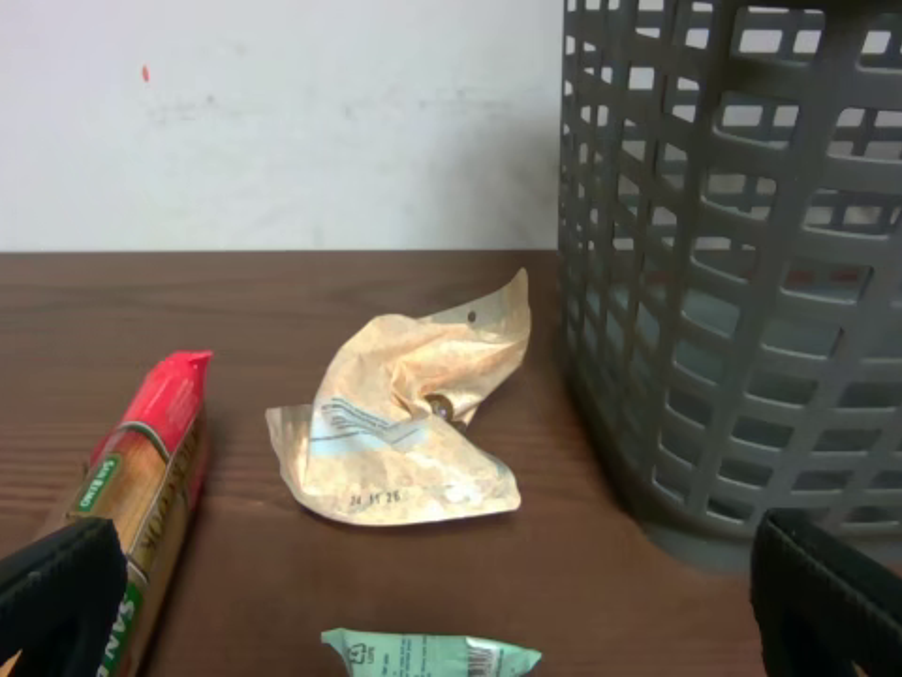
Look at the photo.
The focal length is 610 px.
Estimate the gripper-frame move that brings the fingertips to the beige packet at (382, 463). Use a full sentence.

It's 0.013 m left, 0.115 m down and 0.173 m forward in the gripper's frame.

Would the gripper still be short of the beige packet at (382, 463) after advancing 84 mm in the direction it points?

Yes.

